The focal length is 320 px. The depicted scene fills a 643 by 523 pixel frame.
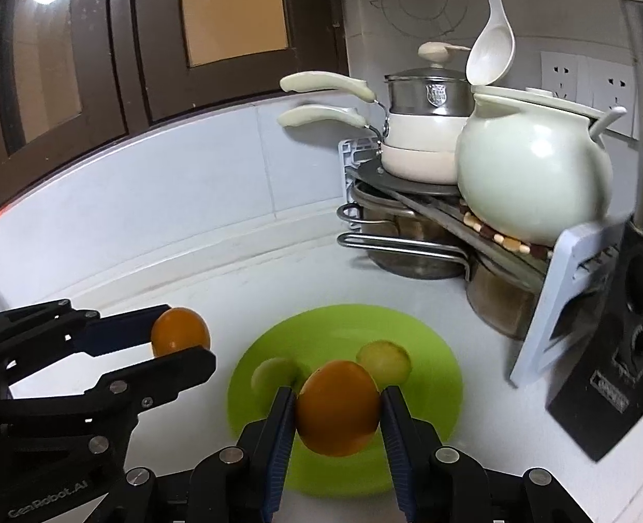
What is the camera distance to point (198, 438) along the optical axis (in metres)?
0.254

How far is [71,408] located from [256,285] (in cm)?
39.2

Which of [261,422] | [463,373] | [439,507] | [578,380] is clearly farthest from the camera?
[463,373]

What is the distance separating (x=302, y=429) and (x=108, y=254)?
1.690 feet

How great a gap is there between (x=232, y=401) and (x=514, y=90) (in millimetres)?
355

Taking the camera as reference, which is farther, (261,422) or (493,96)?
(493,96)

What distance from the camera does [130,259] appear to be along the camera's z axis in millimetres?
483

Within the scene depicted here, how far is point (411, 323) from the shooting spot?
0.329 meters

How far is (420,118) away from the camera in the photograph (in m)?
0.343

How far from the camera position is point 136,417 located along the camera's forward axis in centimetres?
9.0

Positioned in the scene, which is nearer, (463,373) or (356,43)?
(463,373)

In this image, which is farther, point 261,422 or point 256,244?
point 256,244

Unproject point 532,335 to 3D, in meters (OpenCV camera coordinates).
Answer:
(0.168, 0.053, 0.210)

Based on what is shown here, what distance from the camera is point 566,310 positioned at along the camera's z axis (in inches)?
10.86

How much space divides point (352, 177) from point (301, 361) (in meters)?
0.311

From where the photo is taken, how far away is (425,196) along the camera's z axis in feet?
1.154

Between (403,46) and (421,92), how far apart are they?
0.161m

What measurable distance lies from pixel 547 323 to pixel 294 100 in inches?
17.92

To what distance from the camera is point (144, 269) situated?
486mm

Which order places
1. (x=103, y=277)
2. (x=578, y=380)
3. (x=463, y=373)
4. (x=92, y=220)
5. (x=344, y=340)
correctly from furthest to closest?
(x=103, y=277) > (x=92, y=220) > (x=344, y=340) > (x=463, y=373) > (x=578, y=380)

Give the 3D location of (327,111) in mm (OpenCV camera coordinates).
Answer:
(7, -212, 417)

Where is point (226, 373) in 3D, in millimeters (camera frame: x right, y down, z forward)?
(-106, 120, 325)

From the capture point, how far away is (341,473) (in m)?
0.203
